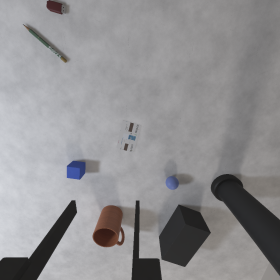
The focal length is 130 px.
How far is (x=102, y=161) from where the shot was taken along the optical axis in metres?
0.409

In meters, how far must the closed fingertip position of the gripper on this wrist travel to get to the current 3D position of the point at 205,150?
0.355

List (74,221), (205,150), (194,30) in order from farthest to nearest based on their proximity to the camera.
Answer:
(74,221) → (205,150) → (194,30)

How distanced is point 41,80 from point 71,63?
94 mm

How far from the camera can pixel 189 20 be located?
1.001 ft

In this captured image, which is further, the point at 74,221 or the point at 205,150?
the point at 74,221

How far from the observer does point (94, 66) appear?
336 mm

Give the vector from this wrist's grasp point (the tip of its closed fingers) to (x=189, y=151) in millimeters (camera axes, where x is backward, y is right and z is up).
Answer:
(-274, 178, 25)

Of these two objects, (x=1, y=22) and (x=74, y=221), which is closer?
(x=1, y=22)

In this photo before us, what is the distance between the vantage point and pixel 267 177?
0.413m

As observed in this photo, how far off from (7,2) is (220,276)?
43.76 inches

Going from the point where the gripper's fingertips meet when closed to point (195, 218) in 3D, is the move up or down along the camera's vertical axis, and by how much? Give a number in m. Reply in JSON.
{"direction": "down", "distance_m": 0.187}

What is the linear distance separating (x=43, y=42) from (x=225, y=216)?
0.741 meters

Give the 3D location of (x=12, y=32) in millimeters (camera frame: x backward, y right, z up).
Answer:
(-318, -309, 260)

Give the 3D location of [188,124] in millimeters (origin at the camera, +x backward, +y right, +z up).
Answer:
(-372, 138, 44)

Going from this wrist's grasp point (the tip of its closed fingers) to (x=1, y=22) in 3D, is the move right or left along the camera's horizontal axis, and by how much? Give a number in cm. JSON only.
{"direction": "left", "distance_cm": 29.9}

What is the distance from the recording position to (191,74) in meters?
0.337

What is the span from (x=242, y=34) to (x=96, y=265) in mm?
900

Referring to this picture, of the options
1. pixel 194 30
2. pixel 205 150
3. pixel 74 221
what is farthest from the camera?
pixel 74 221

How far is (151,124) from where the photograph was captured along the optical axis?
374mm

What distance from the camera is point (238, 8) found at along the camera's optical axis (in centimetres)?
29.7

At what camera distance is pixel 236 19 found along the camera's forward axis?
303 millimetres

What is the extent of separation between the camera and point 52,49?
1.051ft

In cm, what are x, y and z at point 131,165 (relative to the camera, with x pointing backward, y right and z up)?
(-41.1, -2.6, -7.9)

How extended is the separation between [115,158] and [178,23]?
38.0 centimetres

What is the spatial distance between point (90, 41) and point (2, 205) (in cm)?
61.0
